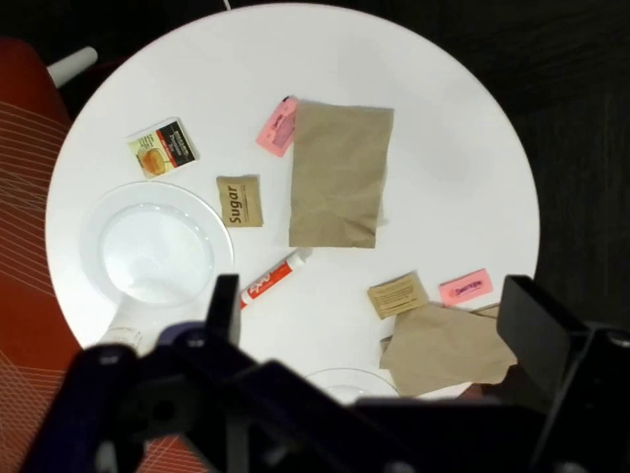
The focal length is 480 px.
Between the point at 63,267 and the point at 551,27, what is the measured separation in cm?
130.9

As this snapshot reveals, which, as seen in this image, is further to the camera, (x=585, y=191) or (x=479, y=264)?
(x=585, y=191)

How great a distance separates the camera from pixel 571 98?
1375mm

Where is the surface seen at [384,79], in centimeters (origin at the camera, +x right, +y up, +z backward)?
(7.5, 17.1, -53.2)

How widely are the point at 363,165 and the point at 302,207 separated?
8.6 centimetres

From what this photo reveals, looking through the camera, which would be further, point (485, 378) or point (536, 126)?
point (536, 126)

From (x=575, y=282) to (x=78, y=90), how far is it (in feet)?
5.231

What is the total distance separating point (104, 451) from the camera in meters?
0.079

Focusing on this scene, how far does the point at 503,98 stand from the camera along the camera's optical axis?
1363 mm

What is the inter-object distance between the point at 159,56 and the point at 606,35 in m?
1.276

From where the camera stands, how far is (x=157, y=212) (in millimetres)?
554

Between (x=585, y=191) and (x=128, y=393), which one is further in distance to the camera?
(x=585, y=191)

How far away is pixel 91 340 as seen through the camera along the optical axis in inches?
23.96

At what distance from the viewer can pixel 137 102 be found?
0.509m

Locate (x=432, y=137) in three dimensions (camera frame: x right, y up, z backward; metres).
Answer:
(0.133, 0.113, -0.562)

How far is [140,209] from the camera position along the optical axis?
551 mm

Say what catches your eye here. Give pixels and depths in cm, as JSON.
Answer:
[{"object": "marker", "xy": [272, 277], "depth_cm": 59.4}, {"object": "bench", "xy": [314, 60], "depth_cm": 51.7}, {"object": "brown napkin", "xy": [340, 178], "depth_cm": 56.8}, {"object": "plate", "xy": [91, 243], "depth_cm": 56.0}]

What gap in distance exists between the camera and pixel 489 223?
60.8cm
